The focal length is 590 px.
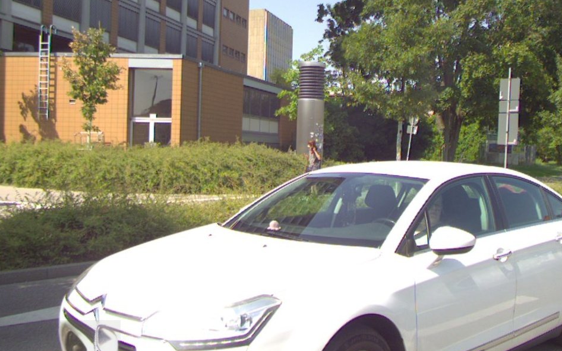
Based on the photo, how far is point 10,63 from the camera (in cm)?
2654

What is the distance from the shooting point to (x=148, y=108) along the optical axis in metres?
27.4

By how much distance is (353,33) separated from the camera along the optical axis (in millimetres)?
13243

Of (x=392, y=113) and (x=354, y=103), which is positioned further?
(x=354, y=103)

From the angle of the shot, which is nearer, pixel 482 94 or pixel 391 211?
pixel 391 211

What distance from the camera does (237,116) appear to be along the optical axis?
3020 cm

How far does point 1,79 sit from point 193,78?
9137mm

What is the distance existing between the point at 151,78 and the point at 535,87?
21843 millimetres

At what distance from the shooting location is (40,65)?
2603 centimetres

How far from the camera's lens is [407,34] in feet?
43.3

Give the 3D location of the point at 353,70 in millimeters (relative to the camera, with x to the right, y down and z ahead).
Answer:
(1743, -2429, 14202)

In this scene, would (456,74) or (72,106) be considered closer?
(72,106)

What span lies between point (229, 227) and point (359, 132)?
4117 centimetres

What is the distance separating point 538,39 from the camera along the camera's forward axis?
116ft

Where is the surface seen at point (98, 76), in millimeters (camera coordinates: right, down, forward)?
(-6101, -3191, 19401)

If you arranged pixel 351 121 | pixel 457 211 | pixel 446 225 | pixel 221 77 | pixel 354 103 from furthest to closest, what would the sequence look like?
pixel 351 121 → pixel 221 77 → pixel 354 103 → pixel 457 211 → pixel 446 225

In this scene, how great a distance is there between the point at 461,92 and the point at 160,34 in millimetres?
24705

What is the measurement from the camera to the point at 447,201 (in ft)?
13.4

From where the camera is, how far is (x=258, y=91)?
3287 cm

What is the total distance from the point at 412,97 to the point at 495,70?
17892 millimetres

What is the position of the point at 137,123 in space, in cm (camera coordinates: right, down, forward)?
(-654, -227, 2645)

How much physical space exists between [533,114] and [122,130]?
29287mm

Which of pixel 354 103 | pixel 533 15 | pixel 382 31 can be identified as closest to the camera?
pixel 382 31
